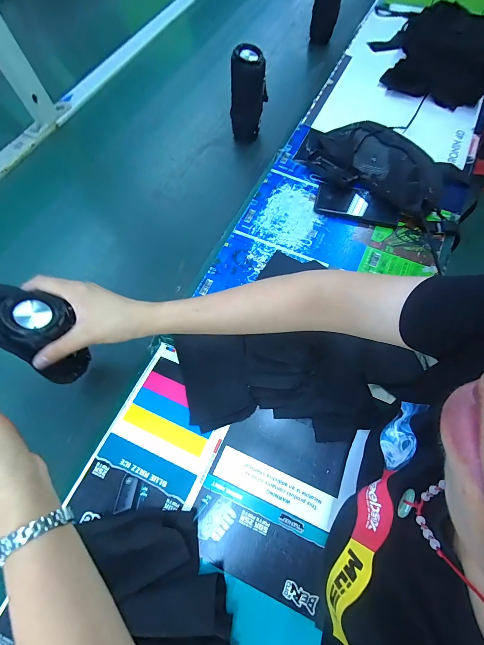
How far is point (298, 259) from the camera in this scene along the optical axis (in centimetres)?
52.9

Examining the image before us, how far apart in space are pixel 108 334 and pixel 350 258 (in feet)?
1.362

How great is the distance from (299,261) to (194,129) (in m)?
0.400

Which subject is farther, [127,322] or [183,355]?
[183,355]

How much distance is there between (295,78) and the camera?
792mm

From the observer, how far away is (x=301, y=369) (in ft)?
1.322

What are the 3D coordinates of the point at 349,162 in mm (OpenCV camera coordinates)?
(217, -313, 586)

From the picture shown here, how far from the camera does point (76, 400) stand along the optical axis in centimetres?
49.3

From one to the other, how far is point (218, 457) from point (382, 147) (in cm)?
61.8

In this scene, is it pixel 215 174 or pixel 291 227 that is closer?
pixel 291 227

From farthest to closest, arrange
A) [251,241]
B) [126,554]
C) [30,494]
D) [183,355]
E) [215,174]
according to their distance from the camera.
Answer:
[215,174] > [251,241] > [183,355] > [126,554] > [30,494]

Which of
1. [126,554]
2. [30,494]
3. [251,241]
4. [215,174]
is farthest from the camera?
[215,174]

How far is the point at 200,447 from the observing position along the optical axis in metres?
0.397

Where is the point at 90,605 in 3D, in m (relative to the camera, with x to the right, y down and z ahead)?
(-0.128, 0.240, 0.232)

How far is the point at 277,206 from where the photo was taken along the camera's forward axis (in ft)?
1.904

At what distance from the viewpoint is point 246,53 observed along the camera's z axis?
0.542m

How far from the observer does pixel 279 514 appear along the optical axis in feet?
1.159

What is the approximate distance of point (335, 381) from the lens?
0.418 m

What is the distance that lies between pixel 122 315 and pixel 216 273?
0.711ft

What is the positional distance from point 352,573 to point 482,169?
5.646 feet

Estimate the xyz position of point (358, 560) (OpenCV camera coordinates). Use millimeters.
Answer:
(95, 195, 212)

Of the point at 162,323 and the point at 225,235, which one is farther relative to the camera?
the point at 225,235

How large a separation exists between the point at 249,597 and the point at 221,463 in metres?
0.153
